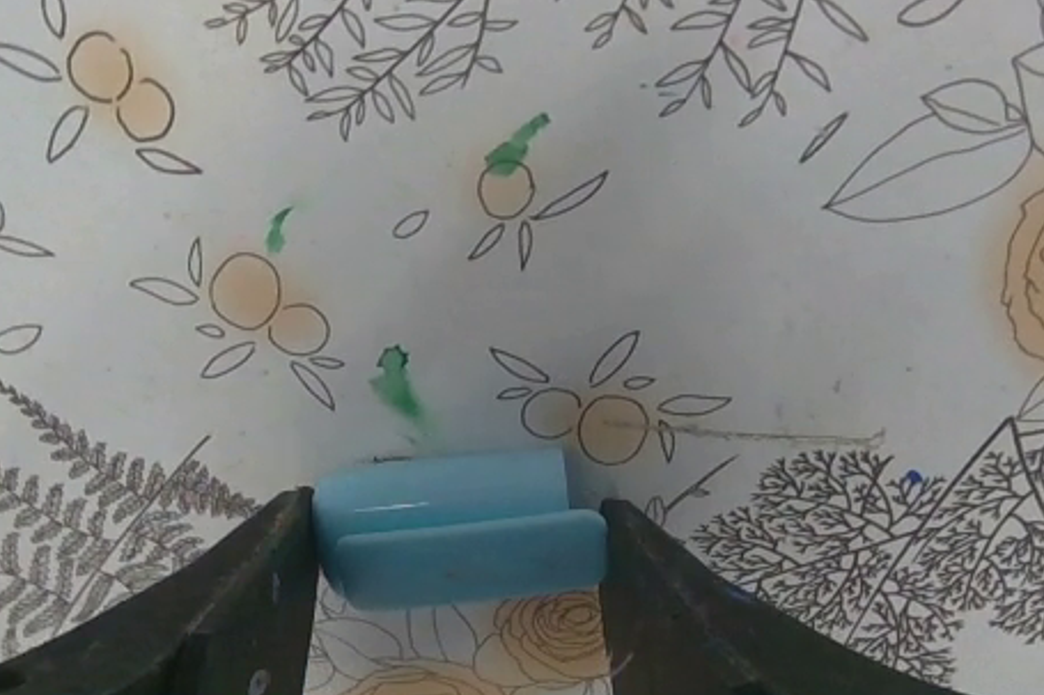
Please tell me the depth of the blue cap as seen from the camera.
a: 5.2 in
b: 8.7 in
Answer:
a: 5.2 in
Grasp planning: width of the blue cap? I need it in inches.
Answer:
0.9 in
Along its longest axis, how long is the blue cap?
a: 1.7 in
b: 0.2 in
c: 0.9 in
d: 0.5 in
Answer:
a: 1.7 in
